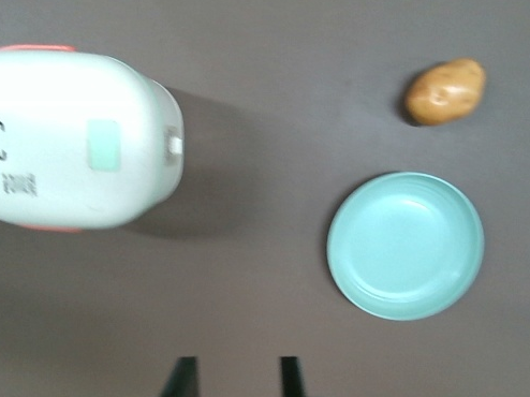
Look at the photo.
If you extend the line from the pale green rectangular button at (102,131) through the potato beyond the potato, does it keep heading right or left horizontally?
right
Does a leftward nudge carry the potato away from the centre or toward the centre of the image?
toward the centre
Which would be less likely to stick out past the edges of a small coaster if placed on it, the mint-green plate at (407,236) or the potato?
the potato
Which is more likely to get stuck when fed through a small hole, the pale green rectangular button at (102,131) or the potato?
the potato
